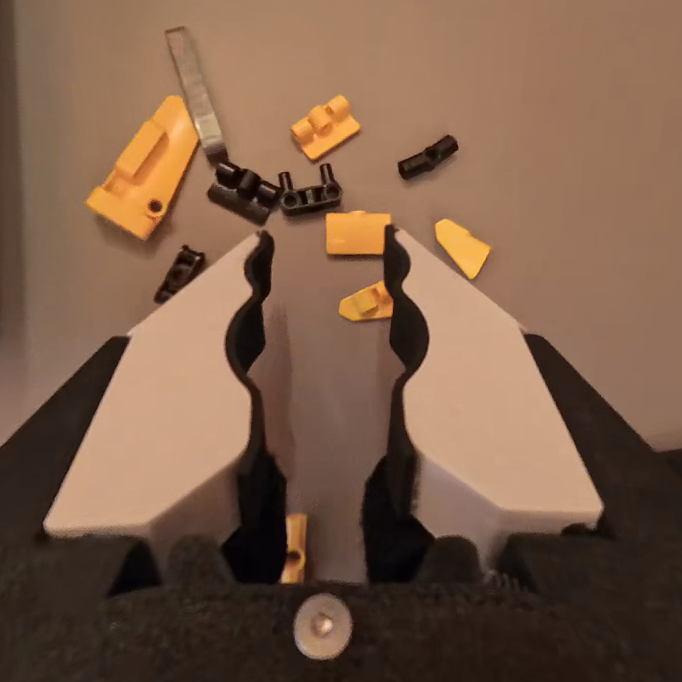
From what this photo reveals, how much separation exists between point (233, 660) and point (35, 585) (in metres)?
0.026

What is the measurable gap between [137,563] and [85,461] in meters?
0.018

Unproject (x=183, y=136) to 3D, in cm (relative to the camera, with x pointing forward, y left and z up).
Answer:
(17.9, 6.0, 7.9)

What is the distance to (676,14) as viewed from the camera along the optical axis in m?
0.200

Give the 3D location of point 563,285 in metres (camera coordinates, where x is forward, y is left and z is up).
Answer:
(0.191, -0.086, 0.024)

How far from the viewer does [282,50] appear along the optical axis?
18.6 centimetres

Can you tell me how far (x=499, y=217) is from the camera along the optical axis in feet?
0.623

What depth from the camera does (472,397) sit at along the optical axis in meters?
0.083

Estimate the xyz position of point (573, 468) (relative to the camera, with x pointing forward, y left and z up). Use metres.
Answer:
(0.073, -0.033, -0.017)

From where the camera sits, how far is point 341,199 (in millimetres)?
185

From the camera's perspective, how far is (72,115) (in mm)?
178

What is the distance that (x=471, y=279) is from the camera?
188 mm

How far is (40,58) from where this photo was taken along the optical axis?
17.8 centimetres

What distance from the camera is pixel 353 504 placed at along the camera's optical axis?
18.1cm
